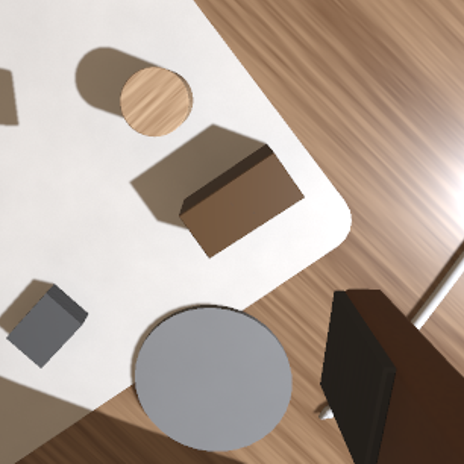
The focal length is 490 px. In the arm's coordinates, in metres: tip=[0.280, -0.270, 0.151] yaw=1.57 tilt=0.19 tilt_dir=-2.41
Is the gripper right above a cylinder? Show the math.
Cylinder: at (155, 100)
Where the gripper would land: (175, 184)
Offset right in the image ≈ -0.007 m
Offset up in the image ≈ 0.044 m
Image right, in the arm's axes = (cos(yaw), sin(yaw)) = (cos(1.57), sin(1.57)) = (0.001, 1.000)
Image up, in the arm's axes = (-sin(yaw), cos(yaw)) = (-1.000, 0.001)
Move = offset right × image right + offset up × image up = -0.007 × (0.001, 1.000) + 0.044 × (-1.000, 0.001) = (-0.044, -0.007) m
New position = tip + move = (0.280, -0.270) + (-0.044, -0.007) = (0.236, -0.277) m
Length of the move = √((-0.044)² + (-0.007)²) = 0.045 m
Lined up (within 0.02 m)? 0.045 ≥ 0.02, so no
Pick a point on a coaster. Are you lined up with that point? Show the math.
Coaster: at (213, 378)
Where the gripper would land: (175, 184)
Offset right in the image ≈ 0.024 m
Offset up in the image ≈ -0.109 m
Image right, in the arm's axes = (cos(yaw), sin(yaw)) = (cos(1.57), sin(1.57)) = (0.001, 1.000)
Image up, in the arm's axes = (-sin(yaw), cos(yaw)) = (-1.000, 0.001)
Move = offset right × image right + offset up × image up = 0.024 × (0.001, 1.000) + (-0.109) × (-1.000, 0.001) = (0.109, 0.024) m
New position = tip + move = (0.280, -0.270) + (0.109, 0.024) = (0.389, -0.246) m
Length of the move = √(0.109² + 0.024²) = 0.112 m
Lined up (within 0.02 m)? 0.112 ≥ 0.02, so no
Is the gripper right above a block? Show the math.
Block: at (238, 200)
Where the gripper would land: (175, 184)
Offset right in the image ≈ 0.032 m
Offset up in the image ≈ 0.000 m
Image right, in the arm's axes = (cos(yaw), sin(yaw)) = (cos(1.57), sin(1.57)) = (0.001, 1.000)
Image up, in the arm's axes = (-sin(yaw), cos(yaw)) = (-1.000, 0.001)
Move = offset right × image right + offset up × image up = 0.032 × (0.001, 1.000) + 0.000 × (-1.000, 0.001) = (0.000, 0.032) m
New position = tip + move = (0.280, -0.270) + (0.000, 0.032) = (0.280, -0.238) m
Length of the move = √(0.000² + 0.032²) = 0.032 m
Lined up (within 0.02 m)? 0.032 ≥ 0.02, so no
